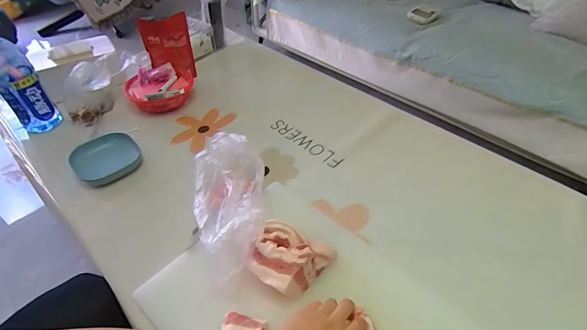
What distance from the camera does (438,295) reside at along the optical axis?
1.811 feet

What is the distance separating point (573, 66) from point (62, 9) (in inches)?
105.43

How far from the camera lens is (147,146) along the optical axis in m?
0.81

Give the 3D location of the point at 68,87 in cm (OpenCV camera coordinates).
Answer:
(-54.6, -18.8, 82.1)

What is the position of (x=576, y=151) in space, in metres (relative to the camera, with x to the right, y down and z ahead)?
(0.878, -0.043, 1.048)

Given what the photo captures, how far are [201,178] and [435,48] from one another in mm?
1013

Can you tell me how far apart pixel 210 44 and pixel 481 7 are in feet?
3.95

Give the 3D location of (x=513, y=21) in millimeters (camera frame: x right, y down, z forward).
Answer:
(894, -582, 1373)

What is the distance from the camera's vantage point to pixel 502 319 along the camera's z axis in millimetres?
515

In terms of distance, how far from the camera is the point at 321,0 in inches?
63.62

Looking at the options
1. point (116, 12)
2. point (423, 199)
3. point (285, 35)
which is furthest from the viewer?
point (116, 12)

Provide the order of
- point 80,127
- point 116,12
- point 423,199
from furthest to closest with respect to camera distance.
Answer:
point 116,12 > point 80,127 > point 423,199

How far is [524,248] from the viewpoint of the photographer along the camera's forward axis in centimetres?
61.0

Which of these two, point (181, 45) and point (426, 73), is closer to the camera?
point (181, 45)

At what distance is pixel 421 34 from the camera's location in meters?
1.26

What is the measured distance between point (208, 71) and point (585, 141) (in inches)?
46.86

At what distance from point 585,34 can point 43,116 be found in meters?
1.72

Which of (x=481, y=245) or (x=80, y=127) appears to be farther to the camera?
(x=80, y=127)

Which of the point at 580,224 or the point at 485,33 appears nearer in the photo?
the point at 580,224

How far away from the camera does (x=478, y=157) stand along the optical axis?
0.76 meters

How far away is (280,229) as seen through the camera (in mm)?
546

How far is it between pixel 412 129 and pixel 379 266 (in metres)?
0.37

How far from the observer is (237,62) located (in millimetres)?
1121
